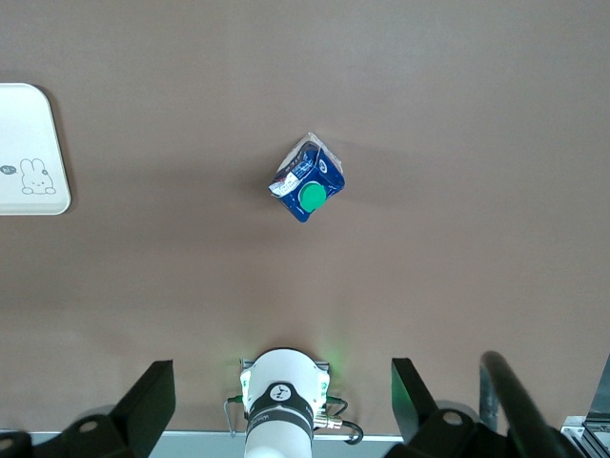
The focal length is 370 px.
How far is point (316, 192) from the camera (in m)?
0.446
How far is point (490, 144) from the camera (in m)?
0.619
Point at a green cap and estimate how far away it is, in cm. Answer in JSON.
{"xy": [312, 196], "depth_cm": 44.6}
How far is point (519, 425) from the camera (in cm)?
9.7
